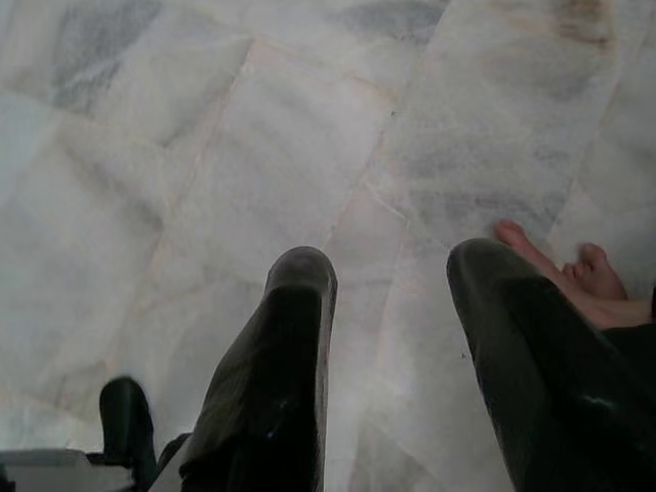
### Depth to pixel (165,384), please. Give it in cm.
65.0 centimeters

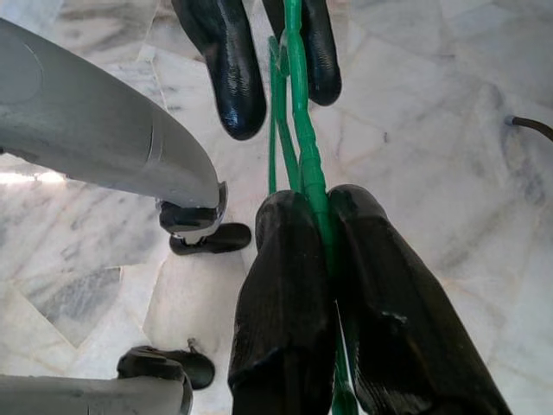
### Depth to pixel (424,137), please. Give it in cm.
94.4 centimeters

